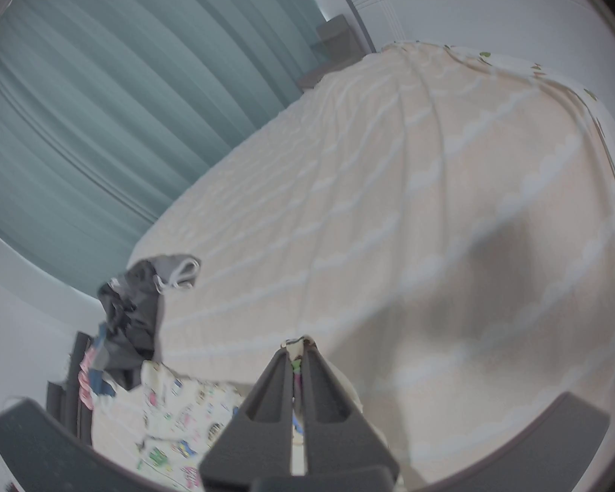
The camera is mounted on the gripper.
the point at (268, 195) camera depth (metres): 0.433
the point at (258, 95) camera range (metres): 0.941
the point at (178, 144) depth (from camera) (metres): 0.964
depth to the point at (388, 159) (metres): 0.227
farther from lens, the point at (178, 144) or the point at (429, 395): point at (178, 144)
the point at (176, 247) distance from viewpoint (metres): 0.610
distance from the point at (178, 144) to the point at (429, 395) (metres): 1.444
